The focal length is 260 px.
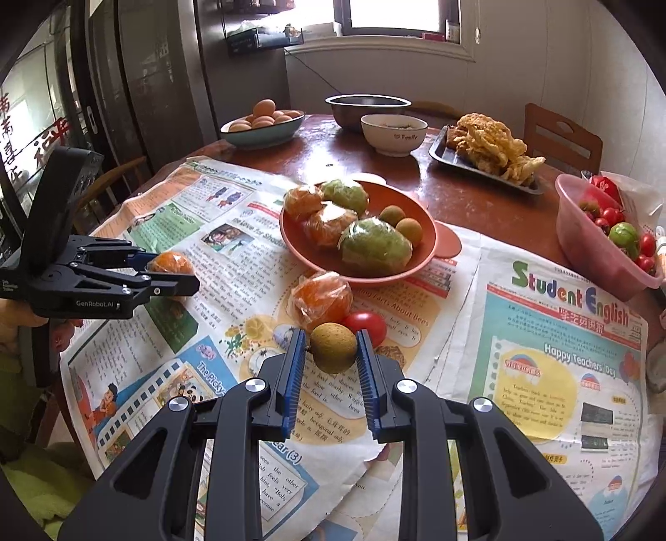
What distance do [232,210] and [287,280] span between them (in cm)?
14.7

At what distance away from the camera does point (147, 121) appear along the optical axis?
0.75m

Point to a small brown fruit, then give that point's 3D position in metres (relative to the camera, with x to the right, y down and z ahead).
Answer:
(333, 348), at (0.002, 0.033, 0.111)

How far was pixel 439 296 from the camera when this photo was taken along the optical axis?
19.2 cm

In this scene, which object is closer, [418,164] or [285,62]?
[418,164]

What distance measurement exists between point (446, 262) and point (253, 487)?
221mm

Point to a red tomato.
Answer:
(366, 327)

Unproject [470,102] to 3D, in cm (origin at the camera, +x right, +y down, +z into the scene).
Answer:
(64.4, -79.4, 84.2)

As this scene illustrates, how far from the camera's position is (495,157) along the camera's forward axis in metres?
0.32

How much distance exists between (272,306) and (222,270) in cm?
6.9

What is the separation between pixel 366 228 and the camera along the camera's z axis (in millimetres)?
190

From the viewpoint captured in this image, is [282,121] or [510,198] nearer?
[510,198]

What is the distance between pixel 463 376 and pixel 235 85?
1.11m

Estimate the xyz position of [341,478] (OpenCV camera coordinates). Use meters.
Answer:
(0.006, 0.113, 0.108)

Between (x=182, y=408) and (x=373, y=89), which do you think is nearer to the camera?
(x=182, y=408)

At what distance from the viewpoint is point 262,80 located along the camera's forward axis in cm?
86.3

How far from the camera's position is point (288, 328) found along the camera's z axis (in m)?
0.18

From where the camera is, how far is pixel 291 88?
3.470 feet

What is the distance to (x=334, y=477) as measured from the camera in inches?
4.30
